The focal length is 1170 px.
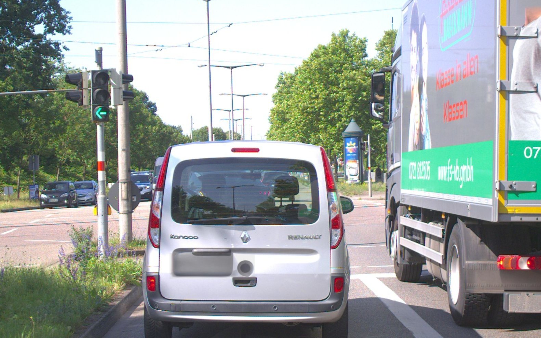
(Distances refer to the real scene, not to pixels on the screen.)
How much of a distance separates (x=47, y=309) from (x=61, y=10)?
6356 centimetres

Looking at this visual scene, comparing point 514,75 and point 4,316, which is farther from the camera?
point 4,316

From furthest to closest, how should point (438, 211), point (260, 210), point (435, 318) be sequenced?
point (438, 211)
point (435, 318)
point (260, 210)

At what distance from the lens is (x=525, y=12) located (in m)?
9.29

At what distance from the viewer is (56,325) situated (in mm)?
9742

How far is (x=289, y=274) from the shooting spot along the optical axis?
9266 mm

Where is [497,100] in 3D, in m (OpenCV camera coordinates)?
(1.81, -0.54, 9.35)

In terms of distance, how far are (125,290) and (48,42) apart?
61.1m

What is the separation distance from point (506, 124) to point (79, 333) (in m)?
3.80

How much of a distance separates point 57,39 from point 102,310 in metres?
62.8

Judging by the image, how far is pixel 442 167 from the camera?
1293 centimetres

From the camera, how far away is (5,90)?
65.5 m

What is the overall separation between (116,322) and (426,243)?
214 inches

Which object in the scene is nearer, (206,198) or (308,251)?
(308,251)

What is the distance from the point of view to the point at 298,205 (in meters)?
9.40

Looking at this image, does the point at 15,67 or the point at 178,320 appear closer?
the point at 178,320

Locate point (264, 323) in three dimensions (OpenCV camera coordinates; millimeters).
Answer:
(-45, 1207, 9218)

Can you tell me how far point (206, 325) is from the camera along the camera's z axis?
9.22 m

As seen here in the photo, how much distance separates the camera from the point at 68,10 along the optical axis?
7228 cm

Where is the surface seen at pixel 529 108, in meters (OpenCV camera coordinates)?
(2.04, -0.47, 9.26)

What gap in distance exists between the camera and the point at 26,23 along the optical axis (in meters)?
70.9

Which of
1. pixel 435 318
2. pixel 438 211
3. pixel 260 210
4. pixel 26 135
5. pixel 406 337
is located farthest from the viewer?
pixel 26 135

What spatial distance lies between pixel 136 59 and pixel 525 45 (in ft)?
42.5
